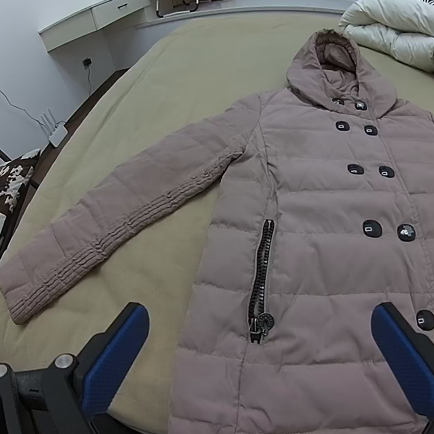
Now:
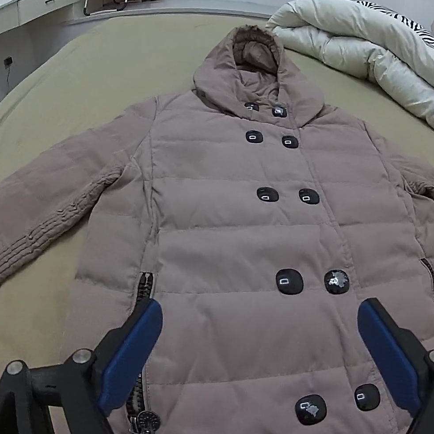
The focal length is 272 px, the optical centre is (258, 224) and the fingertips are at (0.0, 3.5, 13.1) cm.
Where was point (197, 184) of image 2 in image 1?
[302, 161]
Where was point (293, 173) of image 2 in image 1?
[374, 154]
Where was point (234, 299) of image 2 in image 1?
[333, 238]
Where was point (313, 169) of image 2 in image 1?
[389, 152]
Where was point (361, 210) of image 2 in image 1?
[426, 183]
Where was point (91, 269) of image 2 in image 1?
[225, 217]
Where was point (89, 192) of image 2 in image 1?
[219, 164]
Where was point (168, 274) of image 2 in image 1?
[286, 220]
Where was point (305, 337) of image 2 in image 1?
[382, 268]
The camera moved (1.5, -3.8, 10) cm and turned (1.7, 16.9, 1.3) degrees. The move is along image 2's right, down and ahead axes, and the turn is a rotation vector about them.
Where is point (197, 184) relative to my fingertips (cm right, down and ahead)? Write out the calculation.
Same point in image 1: (302, 161)
Lens distortion: too large to triangulate
Depth ≈ 30.0 cm
Right of the camera ≈ -6.9 cm
Down from the camera ≈ -4.5 cm
From the fingertips = (right, down, depth) − fingertips = (-6.9, -4.5, 30.0) − (0.0, 3.5, 13.1) = (-6.9, -8.0, 16.9) cm
Between the fingers? no
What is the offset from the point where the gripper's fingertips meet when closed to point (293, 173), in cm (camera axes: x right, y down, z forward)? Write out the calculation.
Same point in image 1: (374, 154)
Lens distortion: too large to triangulate
Depth ≈ 34.3 cm
Right of the camera ≈ 4.4 cm
Down from the camera ≈ -6.6 cm
From the fingertips = (right, down, depth) − fingertips = (4.4, -6.6, 34.3) − (0.0, 3.5, 13.1) = (4.4, -10.1, 21.2) cm
Between the fingers? no
